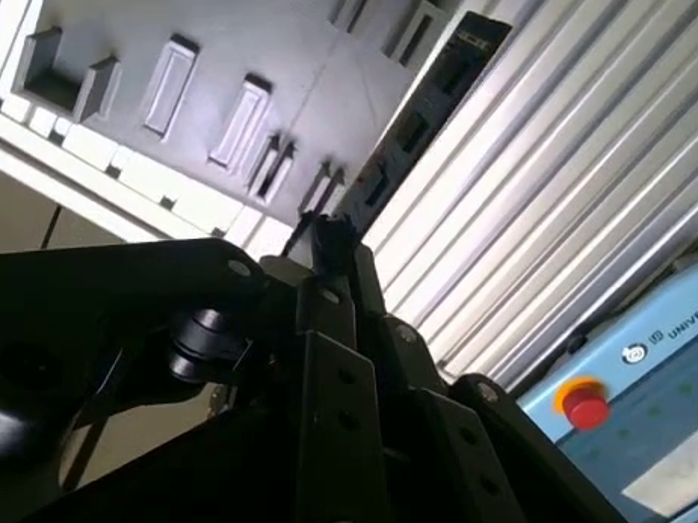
Of the spot at 50,504 and the spot at 6,14, the camera is farther from the spot at 6,14.
Relative to the camera, the spot at 648,476 sits at a depth of 49 cm.
The scene depth at the spot at 345,29 is 35 cm.
The camera is separated from the spot at 582,417 by 42 cm.
Between the spot at 148,159 and the spot at 327,440, the one lying at greater depth is the spot at 148,159.
Measured point to point, the spot at 582,417 and the spot at 6,14 are 45 cm apart.
